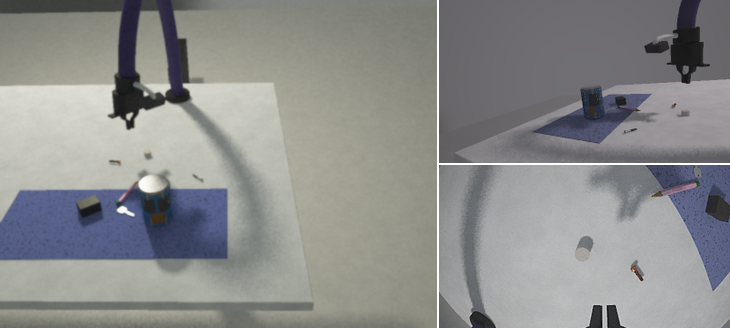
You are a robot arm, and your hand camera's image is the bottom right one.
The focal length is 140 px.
The up/down offset of the pencil seen at (676, 189) from the tool axis, in the end effector's frame, is 134 millimetres up.
In the photo, the bolt seen at (636, 272) is found to the right of the gripper.
To point straight at the cap seen at (582, 253), the robot's hand shifts in its camera picture up.
In the eye-in-hand camera, the up/down gap between the gripper's aim and the block seen at (718, 208) is 116 millimetres up.
